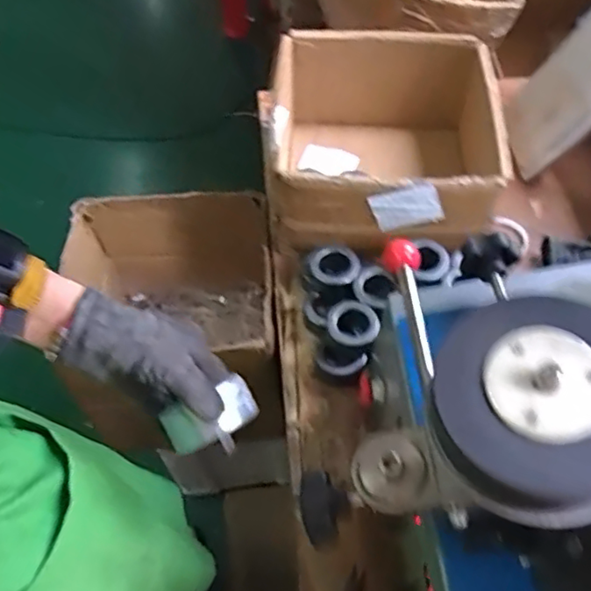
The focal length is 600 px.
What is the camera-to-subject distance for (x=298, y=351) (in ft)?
2.75

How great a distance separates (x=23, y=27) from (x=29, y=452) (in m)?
2.50

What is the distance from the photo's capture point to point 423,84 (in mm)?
975

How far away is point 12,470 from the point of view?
0.43 m

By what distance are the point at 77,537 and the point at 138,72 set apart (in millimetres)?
2234

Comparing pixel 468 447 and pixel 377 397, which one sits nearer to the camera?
pixel 468 447

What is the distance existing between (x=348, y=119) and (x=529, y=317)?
2.523 ft

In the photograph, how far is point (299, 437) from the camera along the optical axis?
0.77 metres

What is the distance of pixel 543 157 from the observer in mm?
975

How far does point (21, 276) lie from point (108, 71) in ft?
7.22

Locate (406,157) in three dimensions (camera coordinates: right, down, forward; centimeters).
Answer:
(23.1, -27.3, 121.5)

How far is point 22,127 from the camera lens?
2204 millimetres

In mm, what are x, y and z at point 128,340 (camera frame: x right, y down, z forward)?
(-115, 34, 439)

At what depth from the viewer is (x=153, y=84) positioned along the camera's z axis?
2327 millimetres

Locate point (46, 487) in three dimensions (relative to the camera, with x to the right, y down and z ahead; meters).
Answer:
(-0.166, 0.133, 0.425)

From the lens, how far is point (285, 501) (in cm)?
129.6

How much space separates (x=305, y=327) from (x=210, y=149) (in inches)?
58.81

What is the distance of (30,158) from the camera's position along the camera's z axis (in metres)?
2.19

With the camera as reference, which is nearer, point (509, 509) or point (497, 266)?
point (509, 509)

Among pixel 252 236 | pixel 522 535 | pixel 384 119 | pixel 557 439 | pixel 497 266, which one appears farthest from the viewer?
pixel 252 236

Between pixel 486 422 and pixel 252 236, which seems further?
pixel 252 236

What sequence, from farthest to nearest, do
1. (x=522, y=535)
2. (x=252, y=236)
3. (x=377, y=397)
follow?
(x=252, y=236), (x=377, y=397), (x=522, y=535)

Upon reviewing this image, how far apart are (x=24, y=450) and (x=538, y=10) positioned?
1.46 meters
